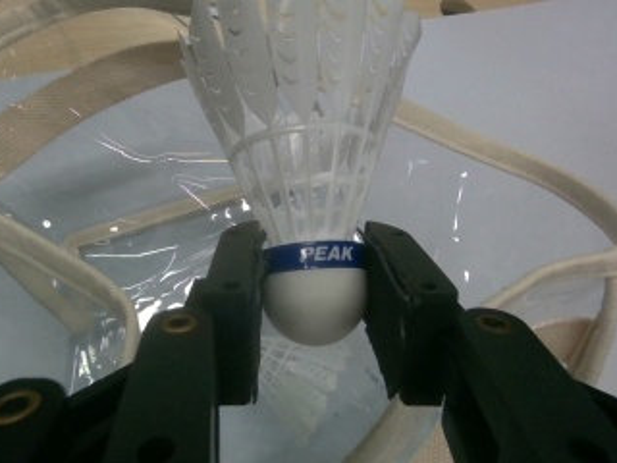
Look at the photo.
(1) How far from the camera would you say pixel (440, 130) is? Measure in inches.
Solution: I'd estimate 7.2 inches.
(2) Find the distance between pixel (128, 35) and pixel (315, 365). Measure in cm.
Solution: About 22.6 centimetres.
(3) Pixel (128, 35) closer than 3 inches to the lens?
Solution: No.
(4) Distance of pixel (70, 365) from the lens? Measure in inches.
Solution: About 9.6 inches.
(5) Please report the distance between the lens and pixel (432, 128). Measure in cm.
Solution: I'd estimate 18.1 centimetres.
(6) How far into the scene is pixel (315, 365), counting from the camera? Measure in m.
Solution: It's 0.282 metres away.
